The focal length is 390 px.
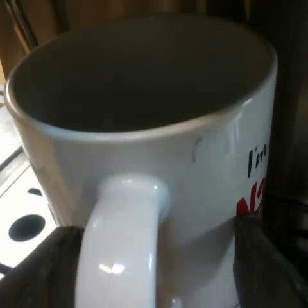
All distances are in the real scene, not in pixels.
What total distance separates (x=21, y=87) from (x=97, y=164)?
52 millimetres

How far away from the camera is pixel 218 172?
0.105m

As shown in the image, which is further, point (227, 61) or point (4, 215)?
point (4, 215)

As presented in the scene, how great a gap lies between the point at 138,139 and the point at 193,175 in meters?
0.018

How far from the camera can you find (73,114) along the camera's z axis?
0.171 meters

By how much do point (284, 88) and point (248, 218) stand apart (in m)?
0.072

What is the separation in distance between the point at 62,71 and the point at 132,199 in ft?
0.272

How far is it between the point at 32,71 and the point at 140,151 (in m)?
0.069

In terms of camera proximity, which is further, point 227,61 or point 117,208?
point 227,61

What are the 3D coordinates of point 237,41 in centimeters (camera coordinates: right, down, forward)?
(3.2, -4.4, 15.4)

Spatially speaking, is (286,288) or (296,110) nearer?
(286,288)

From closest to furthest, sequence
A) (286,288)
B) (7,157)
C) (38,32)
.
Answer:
1. (286,288)
2. (38,32)
3. (7,157)

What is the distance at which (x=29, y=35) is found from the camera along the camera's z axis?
0.194 meters

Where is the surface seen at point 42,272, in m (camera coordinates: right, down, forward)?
(-0.026, 0.028, 0.092)

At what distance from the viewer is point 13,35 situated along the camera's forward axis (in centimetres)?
21.0

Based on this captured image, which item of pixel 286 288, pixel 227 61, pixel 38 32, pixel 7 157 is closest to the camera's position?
pixel 286 288

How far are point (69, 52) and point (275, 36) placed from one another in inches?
3.26

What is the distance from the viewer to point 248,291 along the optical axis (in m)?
0.111

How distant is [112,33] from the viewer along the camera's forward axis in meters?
0.171

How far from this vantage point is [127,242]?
0.090 metres

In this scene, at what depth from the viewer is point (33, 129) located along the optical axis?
0.112 metres

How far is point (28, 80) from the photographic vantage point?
0.477ft

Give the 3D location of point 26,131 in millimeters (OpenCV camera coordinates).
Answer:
(-38, -7, 116)
